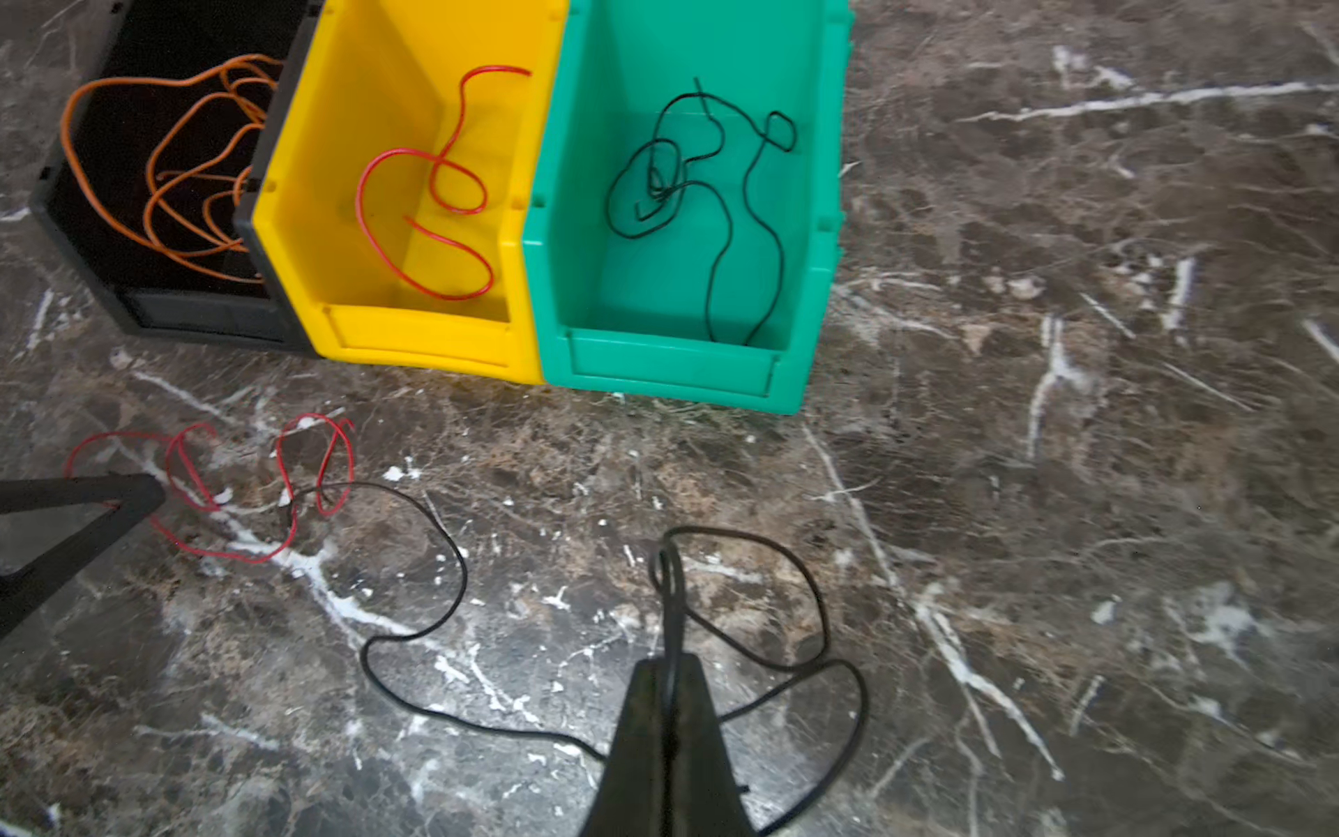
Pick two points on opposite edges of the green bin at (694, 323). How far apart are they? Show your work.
True span ≈ 11.9 cm
Edge pixels: (534, 184), (839, 208)
Span in the image = sqrt((839 - 534)^2 + (208 - 184)^2) = 306 px
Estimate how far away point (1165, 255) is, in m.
0.236
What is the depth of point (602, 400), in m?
0.251
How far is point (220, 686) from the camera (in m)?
0.242
